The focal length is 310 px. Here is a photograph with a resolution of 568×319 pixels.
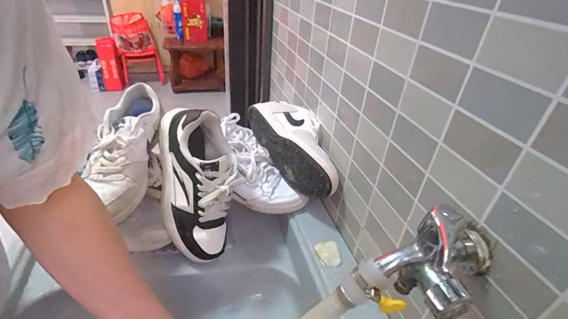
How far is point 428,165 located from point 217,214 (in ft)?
1.117

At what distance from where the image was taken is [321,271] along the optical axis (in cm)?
50.6

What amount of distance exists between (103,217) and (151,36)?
8.226ft

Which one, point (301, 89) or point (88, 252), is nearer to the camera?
point (88, 252)

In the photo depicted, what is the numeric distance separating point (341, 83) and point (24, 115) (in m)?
0.406

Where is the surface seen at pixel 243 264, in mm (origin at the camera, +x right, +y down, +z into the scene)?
(-80, 205, 596)

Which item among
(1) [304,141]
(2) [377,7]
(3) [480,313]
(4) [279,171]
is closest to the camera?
(3) [480,313]

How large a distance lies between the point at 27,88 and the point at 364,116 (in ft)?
1.261

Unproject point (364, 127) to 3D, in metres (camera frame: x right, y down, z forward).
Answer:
(0.117, -0.047, 0.454)

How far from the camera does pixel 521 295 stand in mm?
263

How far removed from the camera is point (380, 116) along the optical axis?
41.2cm

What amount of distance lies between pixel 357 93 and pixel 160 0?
244.0 cm

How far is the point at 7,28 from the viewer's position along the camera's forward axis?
199 millimetres

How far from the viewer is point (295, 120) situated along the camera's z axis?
59.7 centimetres

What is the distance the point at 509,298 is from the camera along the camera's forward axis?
0.272 metres

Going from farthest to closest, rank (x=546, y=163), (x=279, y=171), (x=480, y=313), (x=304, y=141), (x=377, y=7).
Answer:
(x=279, y=171)
(x=304, y=141)
(x=377, y=7)
(x=480, y=313)
(x=546, y=163)

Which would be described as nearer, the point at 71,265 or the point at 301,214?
the point at 71,265

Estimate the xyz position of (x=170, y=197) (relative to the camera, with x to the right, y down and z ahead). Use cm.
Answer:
(-19.5, 6.6, 51.8)

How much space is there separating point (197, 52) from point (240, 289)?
2.433m

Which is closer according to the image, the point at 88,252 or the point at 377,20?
the point at 88,252

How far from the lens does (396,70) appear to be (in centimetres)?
36.8

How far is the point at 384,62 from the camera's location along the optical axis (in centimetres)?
38.7

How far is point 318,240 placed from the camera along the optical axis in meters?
0.540
